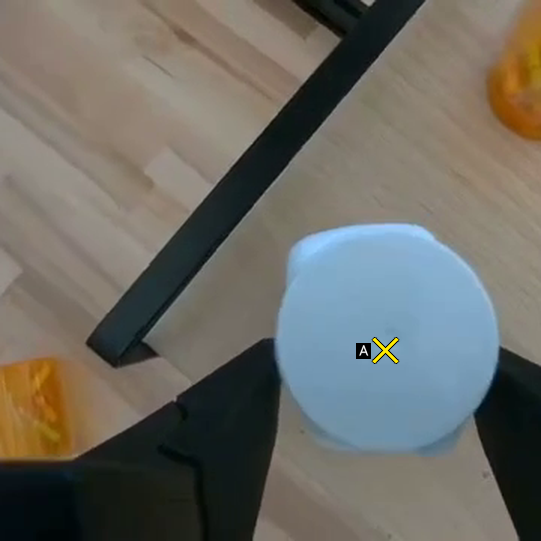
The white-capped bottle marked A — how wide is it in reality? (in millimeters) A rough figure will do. 38 millimeters
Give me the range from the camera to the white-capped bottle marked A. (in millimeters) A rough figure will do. 81 millimeters
